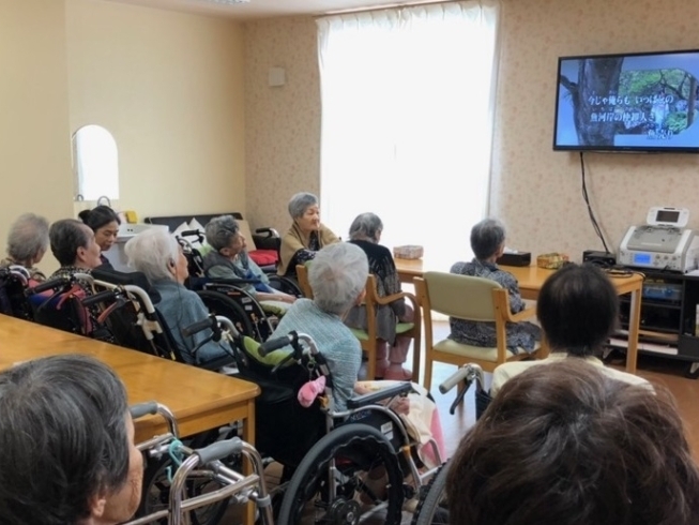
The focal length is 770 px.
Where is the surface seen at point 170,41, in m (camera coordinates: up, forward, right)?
(1.89, 6.56, -1.53)

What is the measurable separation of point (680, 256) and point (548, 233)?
1079mm

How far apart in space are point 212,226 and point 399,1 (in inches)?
111

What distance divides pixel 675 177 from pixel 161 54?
13.7 feet

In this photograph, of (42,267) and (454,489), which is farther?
(42,267)

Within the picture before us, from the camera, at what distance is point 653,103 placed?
16.1ft

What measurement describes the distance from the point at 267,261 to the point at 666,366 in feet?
10.5

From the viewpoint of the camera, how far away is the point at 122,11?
6.18 m

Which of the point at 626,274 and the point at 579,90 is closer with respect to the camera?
the point at 626,274

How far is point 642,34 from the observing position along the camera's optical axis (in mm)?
5022

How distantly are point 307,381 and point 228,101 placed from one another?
532 centimetres

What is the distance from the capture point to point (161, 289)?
302 centimetres

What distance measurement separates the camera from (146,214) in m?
6.51

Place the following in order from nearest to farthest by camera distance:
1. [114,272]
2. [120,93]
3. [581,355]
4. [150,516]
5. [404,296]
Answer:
[150,516] < [581,355] < [114,272] < [404,296] < [120,93]

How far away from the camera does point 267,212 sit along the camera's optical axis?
7.24 m

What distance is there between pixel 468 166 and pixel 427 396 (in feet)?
11.3

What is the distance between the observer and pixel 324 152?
6.67m

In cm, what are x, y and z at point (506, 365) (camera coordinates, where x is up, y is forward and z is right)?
(-29, 218, 44)

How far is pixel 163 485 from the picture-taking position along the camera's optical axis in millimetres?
2470

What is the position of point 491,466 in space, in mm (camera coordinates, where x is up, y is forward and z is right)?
(-188, 713, 132)

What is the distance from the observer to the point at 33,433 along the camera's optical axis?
1.11 meters

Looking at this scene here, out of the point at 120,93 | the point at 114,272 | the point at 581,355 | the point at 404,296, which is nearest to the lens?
the point at 581,355

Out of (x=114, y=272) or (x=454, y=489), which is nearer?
(x=454, y=489)
